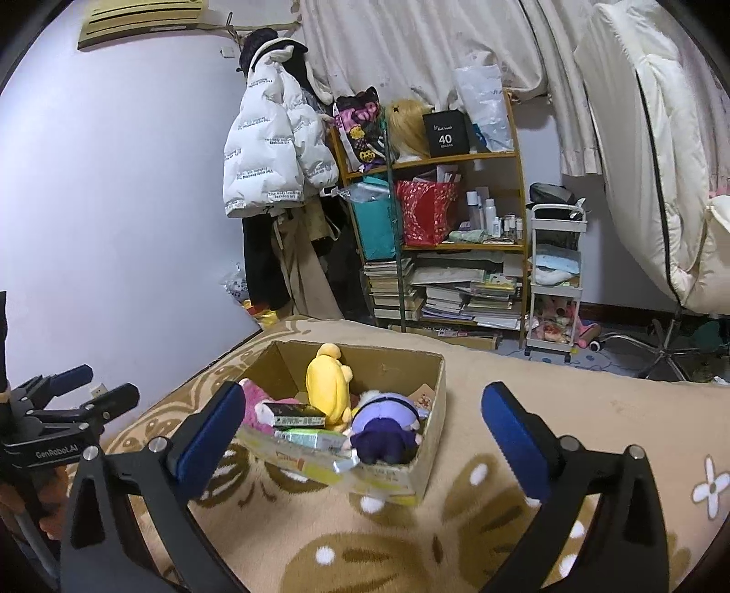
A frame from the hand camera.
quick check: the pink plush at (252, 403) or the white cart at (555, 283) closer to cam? The pink plush
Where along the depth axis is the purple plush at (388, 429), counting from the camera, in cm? 21.9cm
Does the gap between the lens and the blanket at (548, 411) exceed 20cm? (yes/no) Yes
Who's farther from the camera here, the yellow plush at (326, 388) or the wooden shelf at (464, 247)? The wooden shelf
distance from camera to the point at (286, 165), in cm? 86.2cm
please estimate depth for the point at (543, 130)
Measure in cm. 79.6cm
